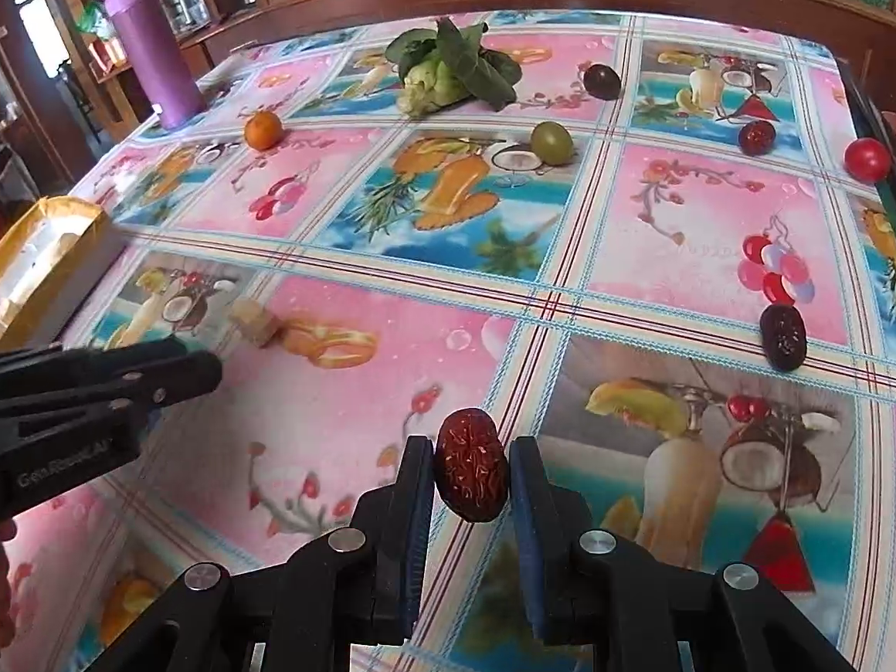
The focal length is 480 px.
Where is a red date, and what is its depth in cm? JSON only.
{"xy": [471, 465], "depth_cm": 11.2}
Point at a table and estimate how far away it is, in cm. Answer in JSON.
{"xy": [663, 214], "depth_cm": 21.7}
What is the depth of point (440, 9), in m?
1.04
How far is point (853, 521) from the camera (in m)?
0.11
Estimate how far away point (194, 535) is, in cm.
15.2
